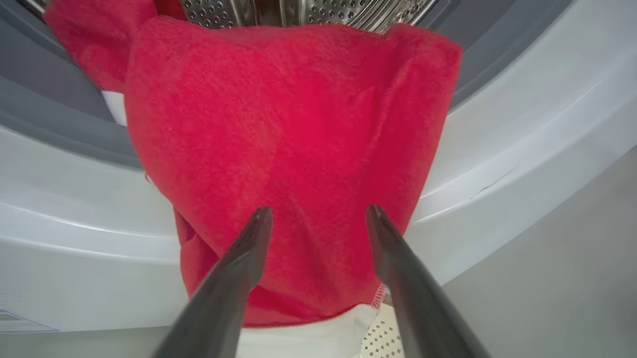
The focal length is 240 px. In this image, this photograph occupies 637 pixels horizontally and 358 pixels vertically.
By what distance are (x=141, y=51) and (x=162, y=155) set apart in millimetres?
54

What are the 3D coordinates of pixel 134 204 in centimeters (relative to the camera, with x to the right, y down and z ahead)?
(-13.2, 2.4, 17.2)

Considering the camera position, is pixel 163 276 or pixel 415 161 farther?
pixel 163 276

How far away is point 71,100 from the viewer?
0.13 metres

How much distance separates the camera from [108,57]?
0.470 feet

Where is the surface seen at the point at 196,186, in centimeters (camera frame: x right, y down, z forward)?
(-6.1, 0.8, 12.2)

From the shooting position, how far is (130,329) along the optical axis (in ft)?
1.12

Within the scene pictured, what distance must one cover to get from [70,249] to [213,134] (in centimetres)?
16.2

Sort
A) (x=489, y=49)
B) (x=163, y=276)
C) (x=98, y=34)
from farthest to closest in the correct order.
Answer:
(x=163, y=276) → (x=98, y=34) → (x=489, y=49)

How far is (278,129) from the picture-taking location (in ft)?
0.42

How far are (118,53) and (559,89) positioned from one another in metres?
0.27

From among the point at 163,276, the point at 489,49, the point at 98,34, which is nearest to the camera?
the point at 489,49

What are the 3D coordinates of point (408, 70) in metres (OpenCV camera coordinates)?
(0.045, -0.050, 0.119)

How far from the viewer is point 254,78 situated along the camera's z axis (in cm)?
12.2

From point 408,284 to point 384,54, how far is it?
11.9cm

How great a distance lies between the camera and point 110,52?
144mm

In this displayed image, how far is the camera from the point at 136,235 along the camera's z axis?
193 millimetres

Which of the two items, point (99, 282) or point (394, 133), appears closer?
point (394, 133)

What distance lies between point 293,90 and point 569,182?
0.23 m

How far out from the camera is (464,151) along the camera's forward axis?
169 mm

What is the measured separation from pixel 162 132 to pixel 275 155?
57 mm

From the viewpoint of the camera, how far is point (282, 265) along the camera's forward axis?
0.450 ft

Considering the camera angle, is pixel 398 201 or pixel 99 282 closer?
pixel 398 201
